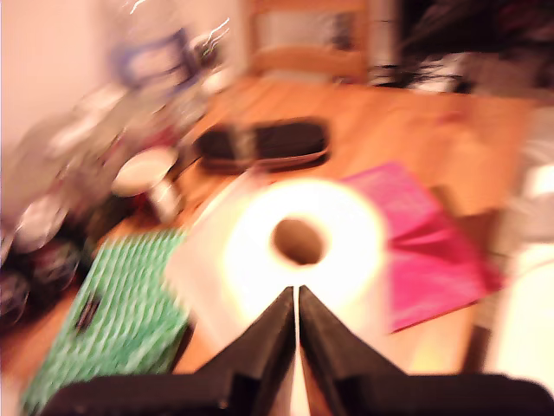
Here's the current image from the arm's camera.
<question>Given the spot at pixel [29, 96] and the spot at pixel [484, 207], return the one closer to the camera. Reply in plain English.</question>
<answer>The spot at pixel [484, 207] is nearer the lens.</answer>
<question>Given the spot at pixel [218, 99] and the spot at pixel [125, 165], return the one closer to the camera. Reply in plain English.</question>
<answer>The spot at pixel [125, 165] is nearer the lens.</answer>
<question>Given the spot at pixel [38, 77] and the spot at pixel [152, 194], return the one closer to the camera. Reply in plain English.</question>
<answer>The spot at pixel [152, 194] is nearer the lens.</answer>
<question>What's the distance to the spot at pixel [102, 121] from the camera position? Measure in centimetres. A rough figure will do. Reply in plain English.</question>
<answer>I'd say 61 cm.</answer>
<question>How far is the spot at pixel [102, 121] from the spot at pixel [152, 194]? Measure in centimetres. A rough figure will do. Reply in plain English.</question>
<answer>I'd say 16 cm.</answer>
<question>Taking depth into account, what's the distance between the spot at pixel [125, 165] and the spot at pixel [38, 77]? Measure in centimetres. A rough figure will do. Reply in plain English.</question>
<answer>Just about 26 cm.</answer>
